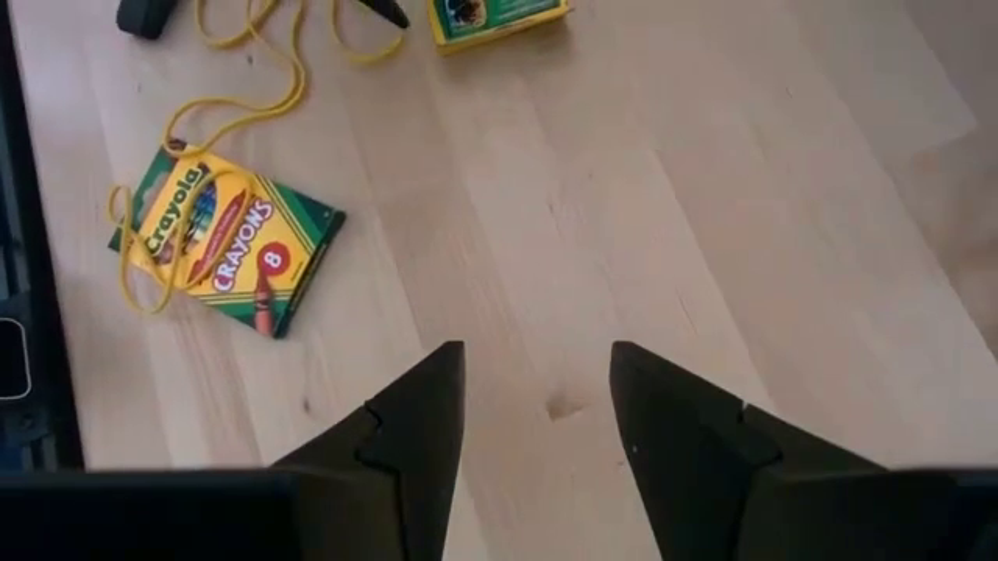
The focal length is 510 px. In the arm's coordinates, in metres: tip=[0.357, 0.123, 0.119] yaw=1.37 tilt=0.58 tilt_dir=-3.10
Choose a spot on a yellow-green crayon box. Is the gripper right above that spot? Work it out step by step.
Yellow-green crayon box: at (226, 237)
Where the gripper would land: (563, 372)
Error right in the image ≈ -0.169 m
Error up in the image ≈ 0.068 m
Image right, in the arm's axes = (cos(yaw), sin(yaw)) = (cos(1.37), sin(1.37)) = (0.199, 0.980)
Image up, in the arm's axes = (-sin(yaw), cos(yaw)) = (-0.980, 0.199)
Move = error right × image right + error up × image up = -0.169 × (0.199, 0.980) + 0.068 × (-0.980, 0.199) = (-0.100, -0.152) m
New position = tip + move = (0.357, 0.123) + (-0.100, -0.152) = (0.257, -0.029) m
Length of the move = √((-0.100)² + (-0.152)²) = 0.182 m
Lined up (within 0.02 m)? 0.182 ≥ 0.02, so no
